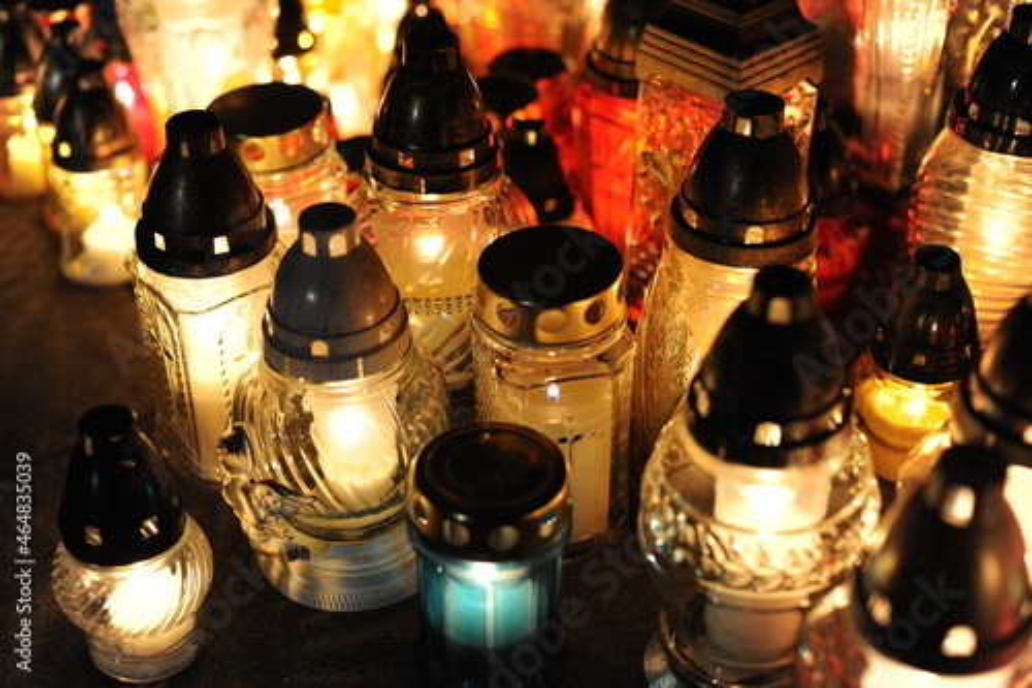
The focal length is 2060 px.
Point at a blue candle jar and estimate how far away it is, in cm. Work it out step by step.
Location: (490, 554)
Opposite edges: (488, 684), (492, 424)
Apparent size = sqrt((492 - 488)^2 + (684 - 424)^2) = 260 px
Real size ≈ 12.8 cm
Depth = focal length * real size / apparent size = 2060 * 12.8 / 260 = 101.4 cm
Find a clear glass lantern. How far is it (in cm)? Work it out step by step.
Location: (333, 422)
Opposite edges: (329, 608), (337, 203)
Apparent size = sqrt((337 - 329)^2 + (608 - 203)^2) = 405 px
Real size ≈ 21.5 cm
Depth = focal length * real size / apparent size = 2060 * 21.5 / 405 = 109.4 cm
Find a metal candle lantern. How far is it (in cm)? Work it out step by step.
Location: (754, 494)
Opposite edges: (713, 684), (799, 275)
Apparent size = sqrt((799 - 713)^2 + (684 - 275)^2) = 418 px
Real size ≈ 20.3 cm
Depth = focal length * real size / apparent size = 2060 * 20.3 / 418 = 100.0 cm
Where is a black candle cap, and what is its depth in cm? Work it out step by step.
Location: (770, 377)
Opposite edges: (742, 461), (803, 273)
Apparent size = sqrt((803 - 742)^2 + (461 - 273)^2) = 198 px
Real size ≈ 9.1 cm
Depth = focal length * real size / apparent size = 2060 * 9.1 / 198 = 94.7 cm
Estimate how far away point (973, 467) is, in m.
0.887
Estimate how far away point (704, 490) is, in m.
1.028
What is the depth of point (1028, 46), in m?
1.148
